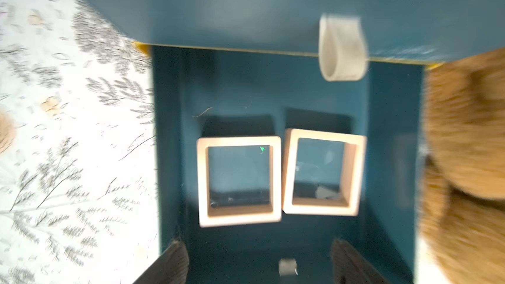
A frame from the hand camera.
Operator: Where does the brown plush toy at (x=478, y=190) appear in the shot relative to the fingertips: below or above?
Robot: The brown plush toy at (x=478, y=190) appears above the fingertips in the shot.
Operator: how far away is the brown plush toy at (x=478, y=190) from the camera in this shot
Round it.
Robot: Around 16 centimeters.
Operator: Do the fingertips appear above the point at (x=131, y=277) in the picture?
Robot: Yes.
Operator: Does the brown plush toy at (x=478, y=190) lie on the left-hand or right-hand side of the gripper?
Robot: I'd say right.
